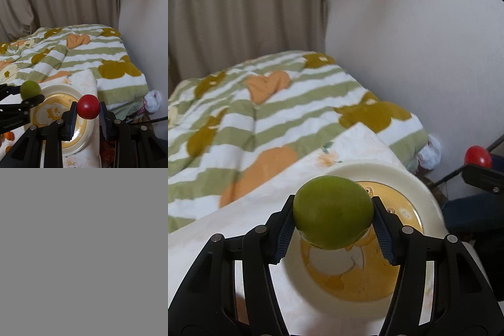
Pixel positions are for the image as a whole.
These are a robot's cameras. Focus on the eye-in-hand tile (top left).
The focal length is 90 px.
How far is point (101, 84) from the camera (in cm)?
42.3
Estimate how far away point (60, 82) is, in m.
0.307
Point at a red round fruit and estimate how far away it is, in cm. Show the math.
Pixel: (88, 106)
Opposite edges: (76, 106), (100, 106)
Apparent size = 100 − 76 = 24 px
Actual size ≈ 2.9 cm
Distance = focal length × actual size / apparent size = 90 × 2.9 / 24 = 10.9 cm
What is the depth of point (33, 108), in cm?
23.1
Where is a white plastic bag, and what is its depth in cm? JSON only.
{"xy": [152, 101], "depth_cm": 49.3}
